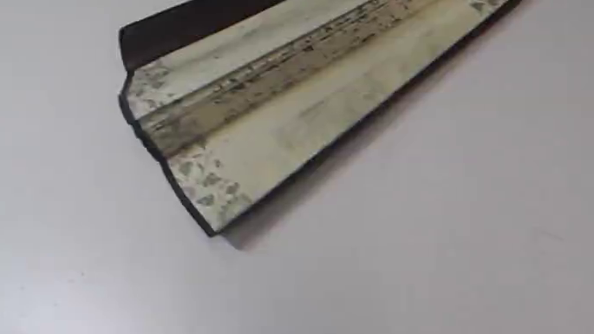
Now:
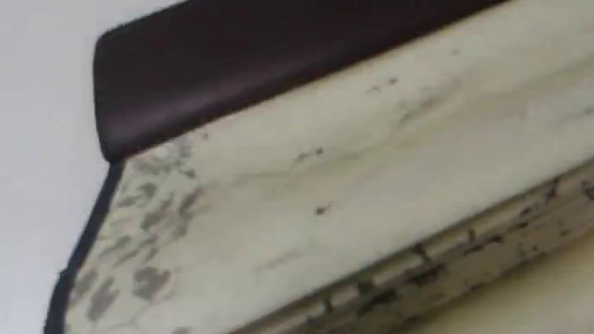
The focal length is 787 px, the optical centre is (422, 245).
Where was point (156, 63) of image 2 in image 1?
[142, 29]
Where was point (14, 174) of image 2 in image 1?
[76, 82]
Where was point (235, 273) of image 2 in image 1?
[186, 82]
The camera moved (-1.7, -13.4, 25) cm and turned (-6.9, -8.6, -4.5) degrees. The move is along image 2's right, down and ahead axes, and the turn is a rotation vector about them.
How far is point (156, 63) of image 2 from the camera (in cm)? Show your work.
Match in image 1: (142, 29)
Lens distortion: small
Corrected for the turn = (142, 29) rotated by (6.9, 8.6, 4.5) degrees = (282, -83)
Parallax in y = -83 - 63 = -146 px
Pixels from centre = -83 - 245 = -328 px
Depth = (focal length × move down - pixels from centre × move ahead) / parallax = (787 × (-13.4) - (-328) × 25) / (-146) = (-10545.8 - (-8200)) / (-146) = -2345.8 / (-146) = 16.1 cm
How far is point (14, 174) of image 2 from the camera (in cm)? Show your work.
Match in image 1: (76, 82)
Lens distortion: small
Corrected for the turn = (76, 82) rotated by (6.9, 8.6, 4.5) degrees = (217, -31)
Parallax in y = -31 - 174 = -205 px
Pixels from centre = -31 - 245 = -276 px
Depth = (focal length × move down - pixels from centre × move ahead) / parallax = (787 × (-13.4) - (-276) × 25) / (-205) = (-10545.8 - (-6900)) / (-205) = -3645.8 / (-205) = 17.8 cm
